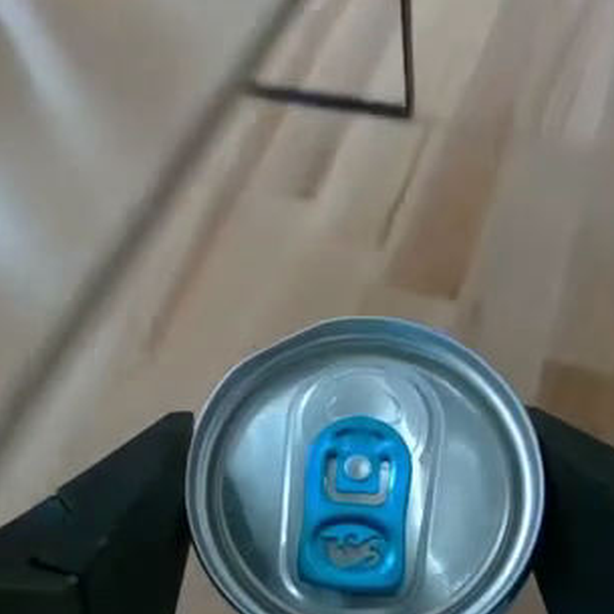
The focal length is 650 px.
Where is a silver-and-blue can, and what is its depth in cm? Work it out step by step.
Location: (365, 482)
Endpoints: (213, 393), (515, 594)
Size in pixels = √((515 - 213)² + (594 - 393)²) = 363 px
Real size ≈ 4.7 cm
Distance from the camera = focal length · real size / size in pixels = 650 · 4.7 / 363 = 8.4 cm
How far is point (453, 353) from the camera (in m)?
0.09
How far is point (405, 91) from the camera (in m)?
0.39
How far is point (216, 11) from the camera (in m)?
0.22
